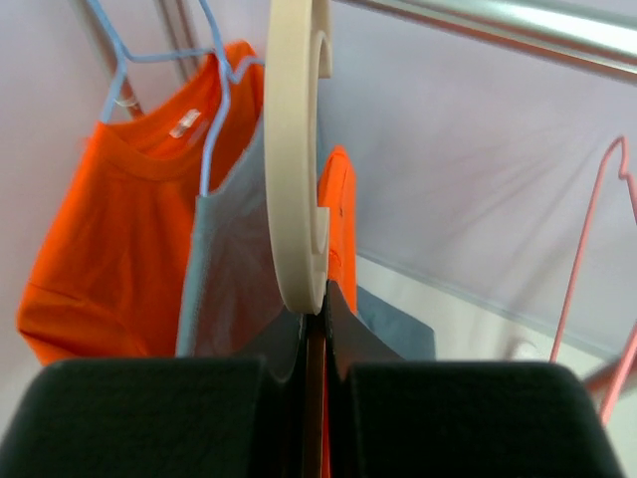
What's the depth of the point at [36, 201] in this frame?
453mm

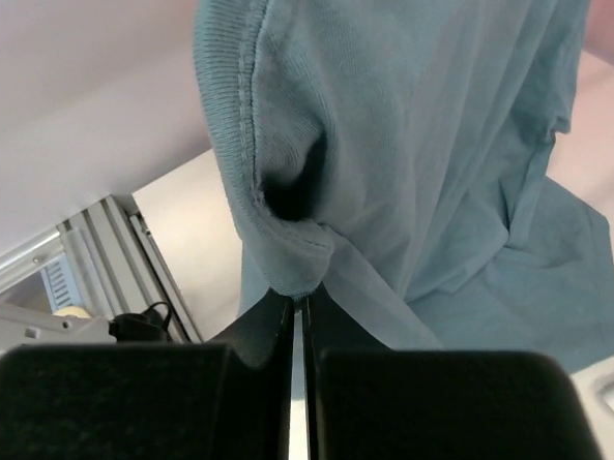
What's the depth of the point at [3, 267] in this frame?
546mm

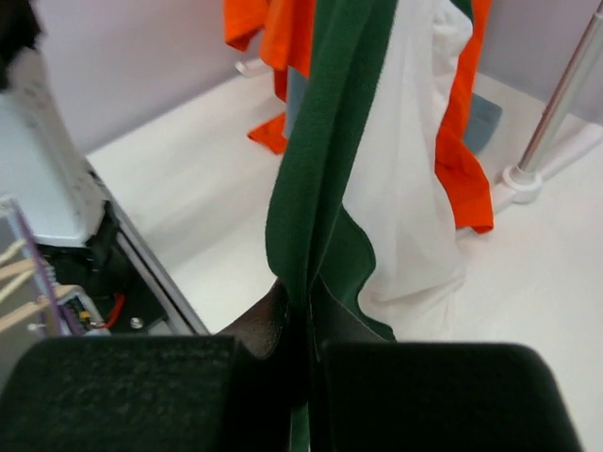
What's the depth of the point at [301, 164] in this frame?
105mm

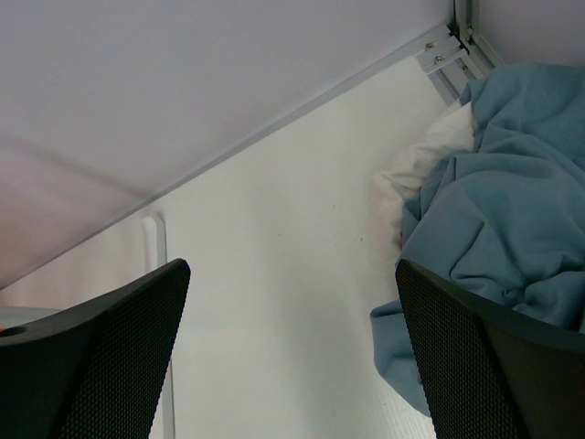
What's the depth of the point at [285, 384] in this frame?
457mm

